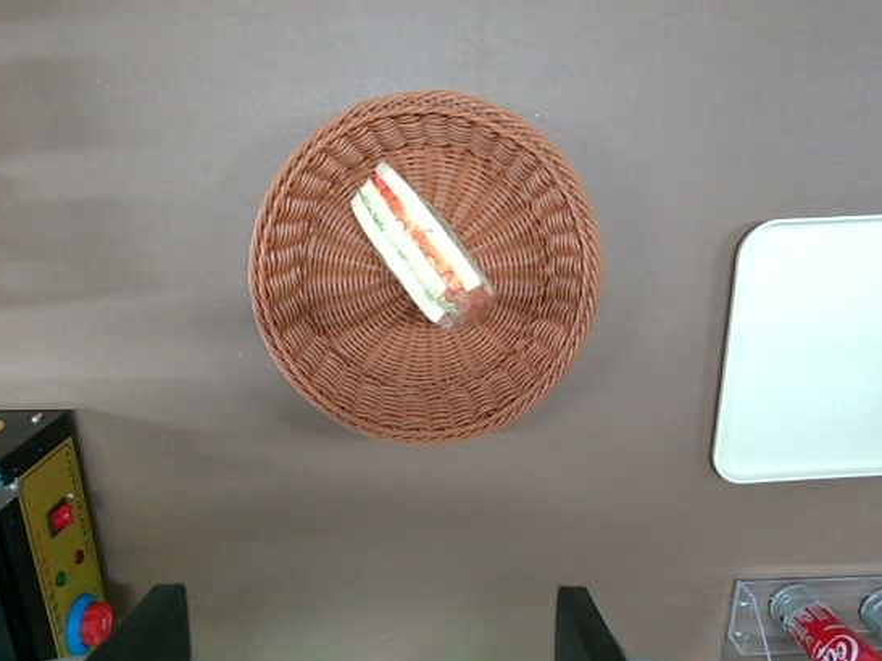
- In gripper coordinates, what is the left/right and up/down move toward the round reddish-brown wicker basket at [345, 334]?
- 2.2 in left, 1.5 in up
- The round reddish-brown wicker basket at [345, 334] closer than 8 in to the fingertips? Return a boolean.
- False
